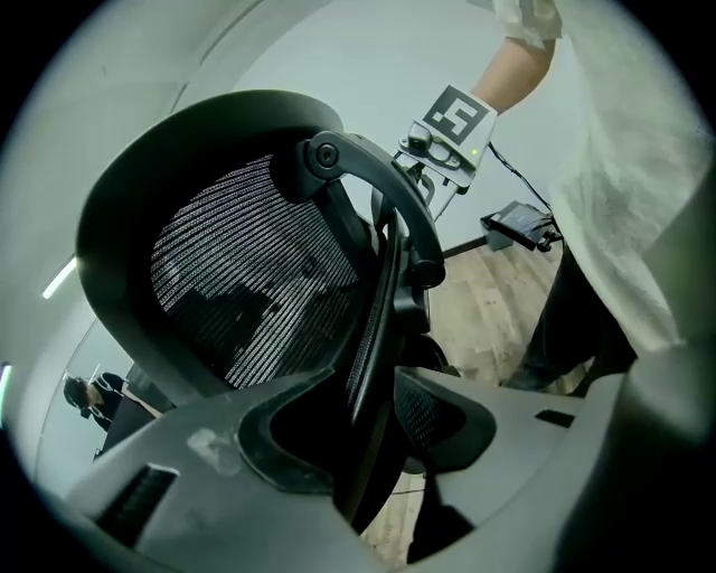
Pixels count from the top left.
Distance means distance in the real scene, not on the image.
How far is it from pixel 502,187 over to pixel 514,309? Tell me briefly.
Roughly 964 millimeters.

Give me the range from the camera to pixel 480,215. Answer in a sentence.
I'd say 1217 millimeters.

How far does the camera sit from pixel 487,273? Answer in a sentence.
The depth is 1187 millimeters.

